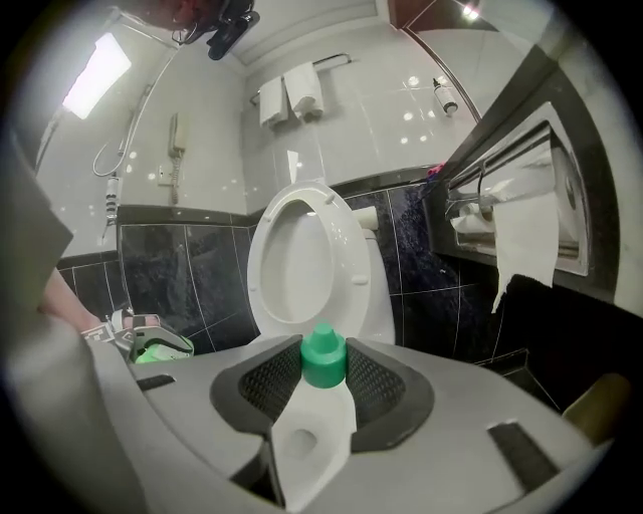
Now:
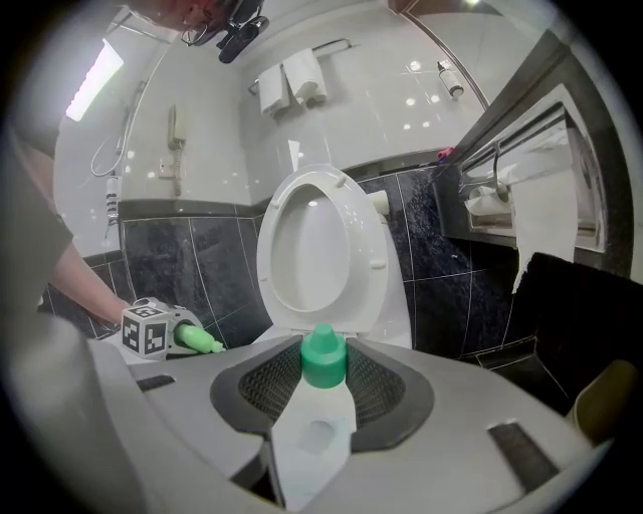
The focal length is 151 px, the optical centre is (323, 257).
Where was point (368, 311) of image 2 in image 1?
[350, 325]
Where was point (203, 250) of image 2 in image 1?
[197, 256]
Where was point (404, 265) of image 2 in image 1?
[392, 279]
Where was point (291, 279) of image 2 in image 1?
[280, 291]
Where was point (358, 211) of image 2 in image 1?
[343, 228]
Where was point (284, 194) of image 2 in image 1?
[276, 208]
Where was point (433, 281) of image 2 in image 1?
[421, 295]
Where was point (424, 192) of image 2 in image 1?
[414, 208]
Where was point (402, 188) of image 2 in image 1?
[392, 204]
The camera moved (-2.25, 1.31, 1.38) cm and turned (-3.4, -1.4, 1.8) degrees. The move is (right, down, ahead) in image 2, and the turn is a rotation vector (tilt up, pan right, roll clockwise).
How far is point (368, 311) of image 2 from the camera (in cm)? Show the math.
In image 1: (350, 325)
Lens distortion: small
Corrected for the turn = (350, 325) rotated by (3.4, 1.4, -1.8) degrees = (355, 314)
Parallax in x = 355 - 368 = -13 px
Pixels from centre = 355 - 323 = 32 px
Depth = (focal length * move right - pixels from centre * move ahead) / parallax = (151 * (-2.25) - 32 * 1.38) / (-13) = (-339.75 - 44.16) / (-13) = -383.91 / (-13) = 29.5 cm
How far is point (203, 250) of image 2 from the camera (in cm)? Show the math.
In image 1: (197, 256)
Lens distortion: too large to triangulate
Depth by eye: about 48.3 cm
